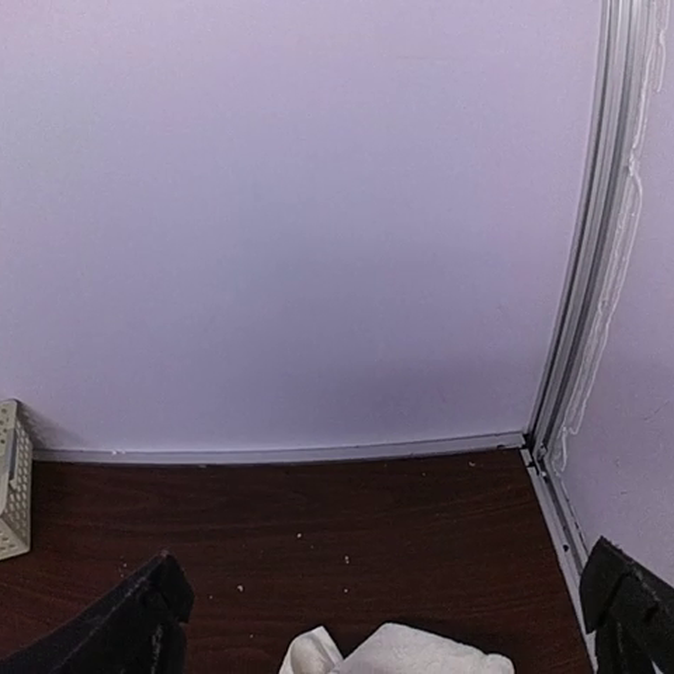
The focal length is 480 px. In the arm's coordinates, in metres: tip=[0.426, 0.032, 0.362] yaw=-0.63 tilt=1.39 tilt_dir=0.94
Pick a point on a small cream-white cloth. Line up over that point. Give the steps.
Small cream-white cloth: pixel (396, 649)
Spot straight below the gripper: below the image
Error right in the image ≈ 0.004 m
Error up in the image ≈ 0.092 m
Image right, in the arm's axes = (cos(yaw), sin(yaw)) = (cos(-0.63), sin(-0.63)) = (0.808, -0.589)
Image up, in the arm's axes = (-sin(yaw), cos(yaw)) = (0.589, 0.808)
Move = error right × image right + error up × image up = 0.004 × (0.808, -0.589) + 0.092 × (0.589, 0.808) = (0.057, 0.072) m
New position = tip + move = (0.426, 0.032) + (0.057, 0.072) = (0.483, 0.104) m
Length of the move = √(0.057² + 0.072²) = 0.092 m
Lined up to begin with (within 0.02 m)? 0.092 ≥ 0.02, so no
